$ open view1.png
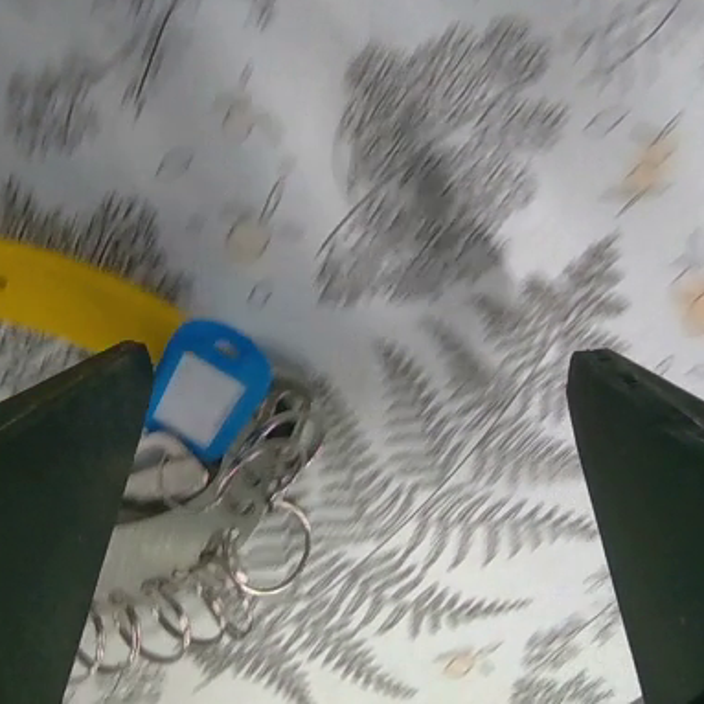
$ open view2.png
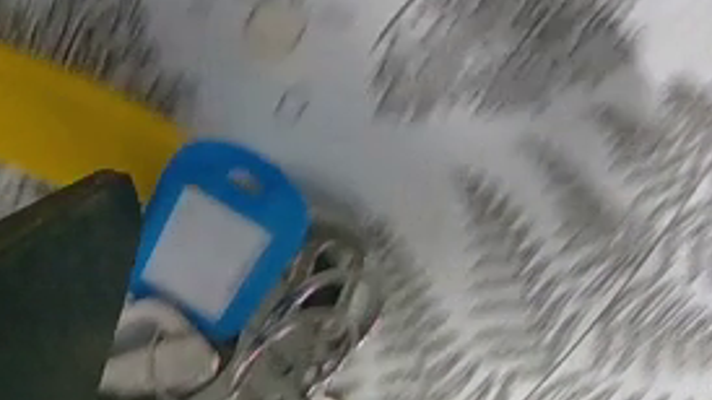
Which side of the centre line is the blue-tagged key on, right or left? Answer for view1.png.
Left
